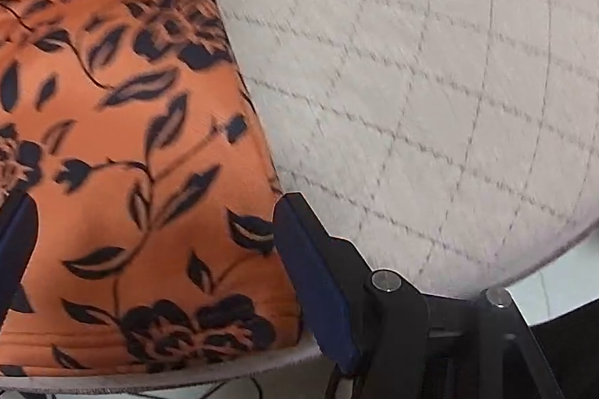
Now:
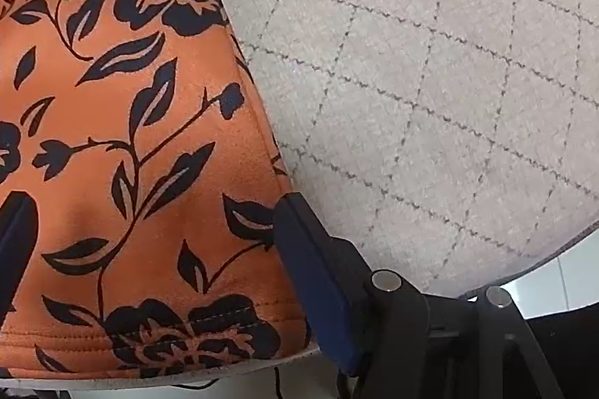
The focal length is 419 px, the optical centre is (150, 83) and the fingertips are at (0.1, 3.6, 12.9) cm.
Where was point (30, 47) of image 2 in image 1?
[51, 73]
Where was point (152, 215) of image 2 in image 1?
[165, 227]
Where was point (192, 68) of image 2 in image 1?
[202, 100]
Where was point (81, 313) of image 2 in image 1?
[97, 313]
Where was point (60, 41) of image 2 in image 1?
[81, 70]
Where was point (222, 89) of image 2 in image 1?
[229, 118]
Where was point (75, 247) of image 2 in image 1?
[93, 255]
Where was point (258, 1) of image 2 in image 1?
[262, 40]
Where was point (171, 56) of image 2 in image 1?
[184, 88]
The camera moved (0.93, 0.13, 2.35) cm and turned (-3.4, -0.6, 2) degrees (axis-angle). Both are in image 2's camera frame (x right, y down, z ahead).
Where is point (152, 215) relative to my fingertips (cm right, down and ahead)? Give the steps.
Match in image 1: (165, 227)
Lens distortion: small
Without the rotation = (165, 227) rotated by (3.4, 0.6, -2) degrees = (174, 199)
Parallax in x = 174 - 152 = 22 px
Pixels from centre = 174 - 150 = 24 px
Depth = (focal length * move right - pixels from centre * move ahead) / parallax = (419 * 0.93 - 24 * 2.35) / 22 = (389.67 - 56.4) / 22 = 333.27 / 22 = 15.1 cm
Right of the camera ~ 0.1 cm
Down from the camera ~ 5.0 cm
From the fingertips = (right, down, depth) - fingertips = (0.1, 5.0, 15.1) - (0.1, 3.6, 12.9) = (0.0, 1.4, 2.2) cm
Between the fingers? no
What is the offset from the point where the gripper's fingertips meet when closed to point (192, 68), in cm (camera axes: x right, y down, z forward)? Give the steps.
Match in image 1: (202, 100)
Lens distortion: small
Without the rotation = (202, 100) rotated by (3.4, 0.6, -2) degrees = (207, 73)
Parallax in x = 207 - 192 = 15 px
Pixels from centre = 207 - 150 = 57 px
Depth = (focal length * move right - pixels from centre * move ahead) / parallax = (419 * 0.93 - 57 * 2.35) / 15 = (389.67 - 133.95) / 15 = 255.72 / 15 = 17.0 cm
Right of the camera = (x - centre x) * depth / focal length = (192 - 150) * 17.0 / 419 = 1.7 cm
Down from the camera = (y - centre y) * depth / focal length = (68 - 83) * 17.0 / 419 = -0.6 cm
From the fingertips = (right, down, depth) - fingertips = (1.7, -0.6, 17.0) - (0.1, 3.6, 12.9) = (1.6, -4.2, 4.1) cm
Between the fingers? no
